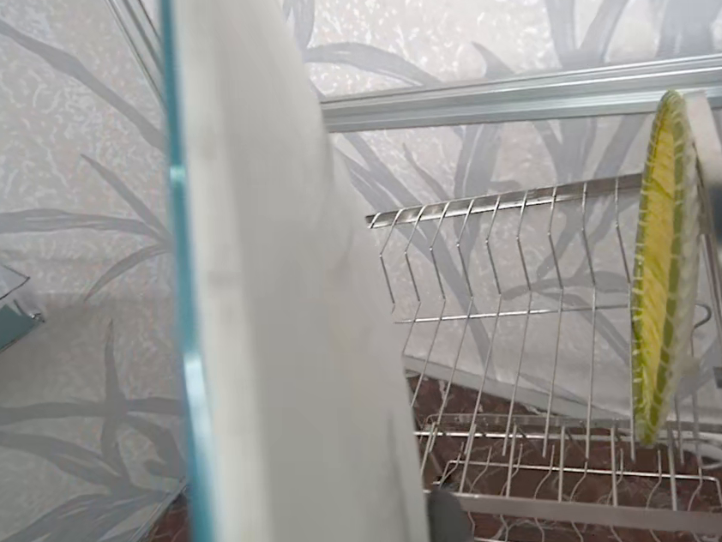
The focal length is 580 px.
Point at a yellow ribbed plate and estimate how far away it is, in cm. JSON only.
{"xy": [665, 239], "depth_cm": 24.6}
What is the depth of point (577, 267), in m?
0.616
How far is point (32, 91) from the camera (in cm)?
74.3
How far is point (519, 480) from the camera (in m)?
0.642
